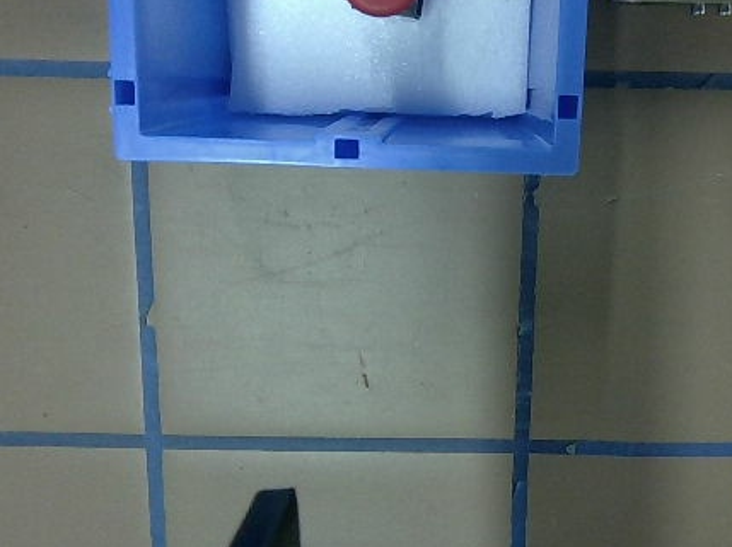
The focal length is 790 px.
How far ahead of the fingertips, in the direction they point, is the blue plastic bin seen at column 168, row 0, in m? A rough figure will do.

The blue plastic bin seen at column 168, row 0: 0.21 metres.

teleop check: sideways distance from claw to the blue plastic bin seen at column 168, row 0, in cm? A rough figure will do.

Approximately 14 centimetres left.

